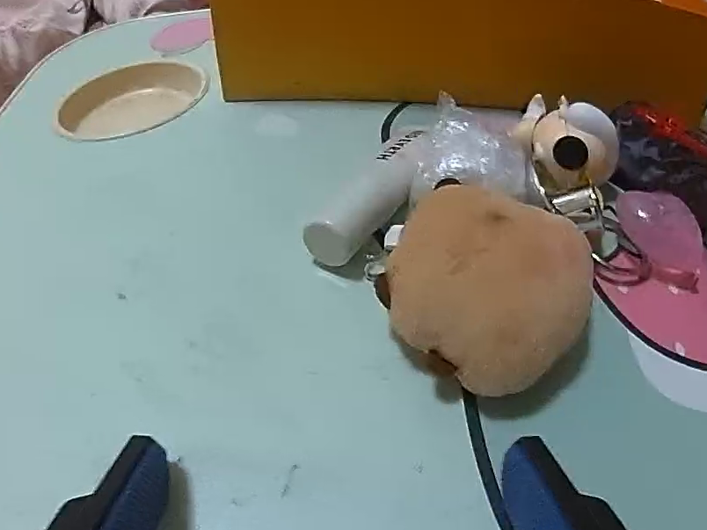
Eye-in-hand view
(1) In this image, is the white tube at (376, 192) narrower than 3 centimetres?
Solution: Yes
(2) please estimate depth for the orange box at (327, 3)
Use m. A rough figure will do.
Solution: 0.19 metres
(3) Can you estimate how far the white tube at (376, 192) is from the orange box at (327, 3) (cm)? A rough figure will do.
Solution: 9 centimetres
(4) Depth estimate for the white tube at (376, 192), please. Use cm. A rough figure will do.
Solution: 16 centimetres
